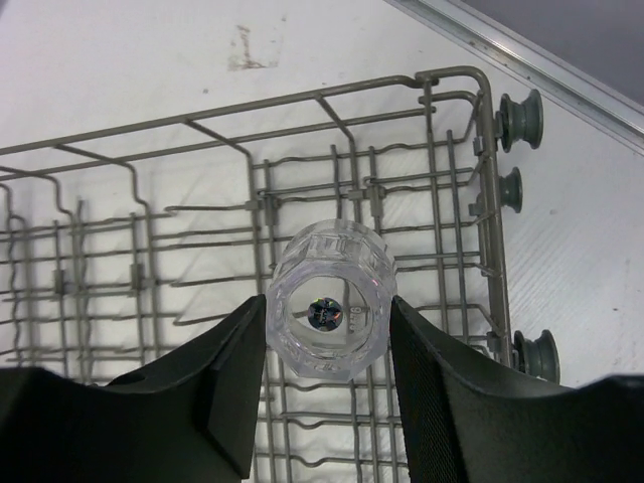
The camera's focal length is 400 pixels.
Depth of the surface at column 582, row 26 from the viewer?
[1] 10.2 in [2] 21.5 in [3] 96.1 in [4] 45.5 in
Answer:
1
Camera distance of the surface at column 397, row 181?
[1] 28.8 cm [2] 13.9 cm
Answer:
1
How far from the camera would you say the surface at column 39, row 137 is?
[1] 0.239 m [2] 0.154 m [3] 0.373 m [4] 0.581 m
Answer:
3
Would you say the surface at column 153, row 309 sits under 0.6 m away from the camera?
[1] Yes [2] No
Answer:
1
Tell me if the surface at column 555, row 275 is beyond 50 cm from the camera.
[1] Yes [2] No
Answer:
2
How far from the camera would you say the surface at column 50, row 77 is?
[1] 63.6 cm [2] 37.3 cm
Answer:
2
